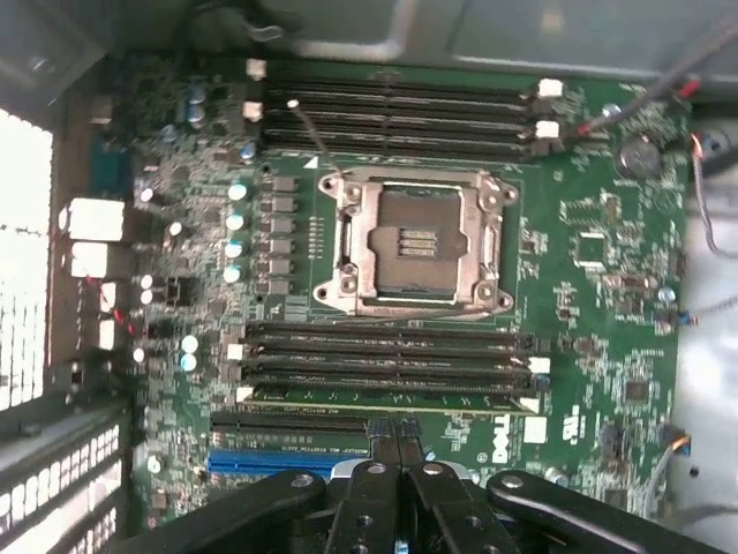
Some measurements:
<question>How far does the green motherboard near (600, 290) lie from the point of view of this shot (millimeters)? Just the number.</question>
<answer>240</answer>
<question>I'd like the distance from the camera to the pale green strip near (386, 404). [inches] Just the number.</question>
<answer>9.3</answer>
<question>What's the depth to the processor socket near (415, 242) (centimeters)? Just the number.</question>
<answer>23.4</answer>
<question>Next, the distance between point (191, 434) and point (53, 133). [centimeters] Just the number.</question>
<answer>15.6</answer>
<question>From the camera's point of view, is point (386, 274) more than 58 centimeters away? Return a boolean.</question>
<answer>False</answer>
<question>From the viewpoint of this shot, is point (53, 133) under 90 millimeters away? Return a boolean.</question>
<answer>False</answer>
